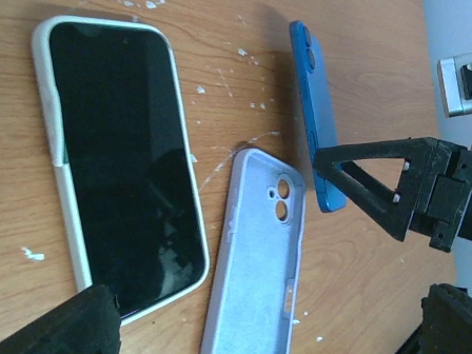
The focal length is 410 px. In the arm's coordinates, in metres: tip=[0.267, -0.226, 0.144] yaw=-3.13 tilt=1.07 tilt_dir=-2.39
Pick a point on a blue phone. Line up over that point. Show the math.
Blue phone: at (312, 116)
Going straight down, the gripper lands at: (18, 279)
Error right in the picture ≈ 0.173 m
Error up in the picture ≈ 0.108 m
Picture right, in the arm's axes = (cos(yaw), sin(yaw)) = (cos(-3.13), sin(-3.13)) = (-1.000, -0.012)
Picture up, in the arm's axes = (-sin(yaw), cos(yaw)) = (0.012, -1.000)
Move = error right · picture right + error up · picture up = 0.173 · (-1.000, -0.012) + 0.108 · (0.012, -1.000) = (-0.172, -0.110) m
Target = tip + move = (0.267, -0.226) + (-0.172, -0.110) = (0.095, -0.336) m
Length of the move = √((-0.172)² + (-0.110)²) = 0.204 m
Lined up to begin with (within 0.02 m)? 0.204 ≥ 0.02, so no
